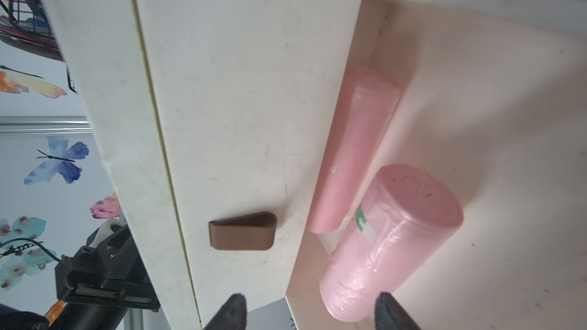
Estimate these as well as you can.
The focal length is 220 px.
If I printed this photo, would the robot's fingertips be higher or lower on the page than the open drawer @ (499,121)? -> lower
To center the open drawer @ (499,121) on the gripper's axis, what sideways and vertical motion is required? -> 3.7 in to the right, then 2.5 in up
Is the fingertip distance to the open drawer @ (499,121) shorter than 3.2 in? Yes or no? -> no
